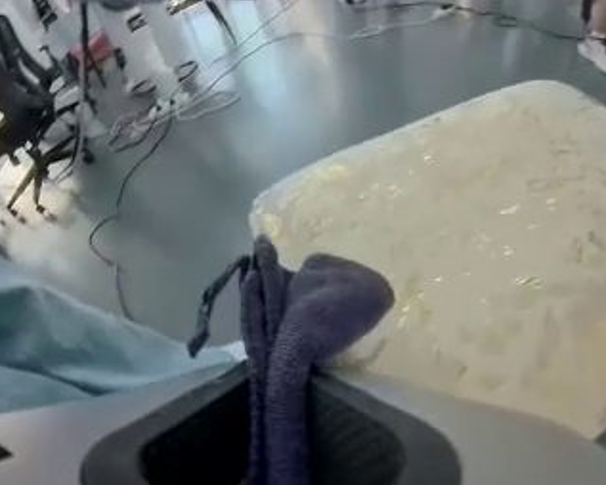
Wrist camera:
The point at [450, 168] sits 7 inches from the camera.
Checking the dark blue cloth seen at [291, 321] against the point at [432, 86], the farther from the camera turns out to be the point at [432, 86].
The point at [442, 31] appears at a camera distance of 47 inches.
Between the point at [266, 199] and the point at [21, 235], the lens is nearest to the point at [266, 199].
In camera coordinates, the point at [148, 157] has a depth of 44 inches.
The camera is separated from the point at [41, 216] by 44 inches.
